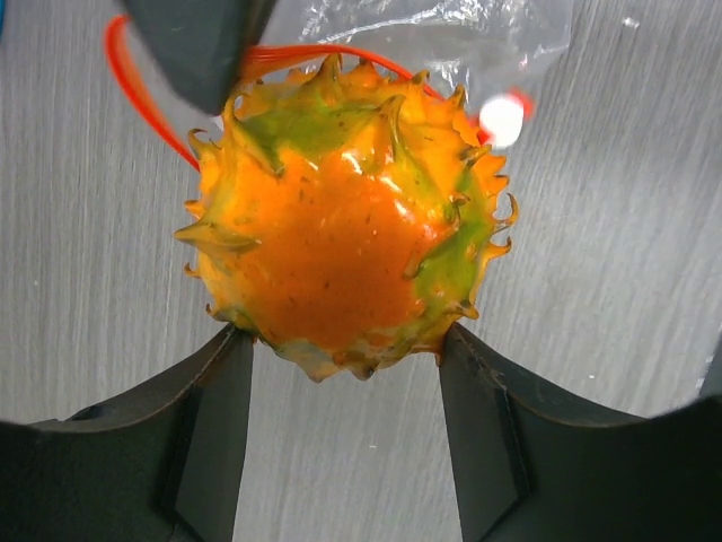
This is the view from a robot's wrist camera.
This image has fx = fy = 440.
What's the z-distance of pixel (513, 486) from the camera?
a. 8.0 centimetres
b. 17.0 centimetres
a.
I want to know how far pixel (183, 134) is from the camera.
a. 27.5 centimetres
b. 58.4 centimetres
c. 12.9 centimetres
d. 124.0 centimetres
a.
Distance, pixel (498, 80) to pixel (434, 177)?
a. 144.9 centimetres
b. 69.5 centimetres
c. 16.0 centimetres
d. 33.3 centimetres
c.
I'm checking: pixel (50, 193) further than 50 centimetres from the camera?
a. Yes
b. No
b.
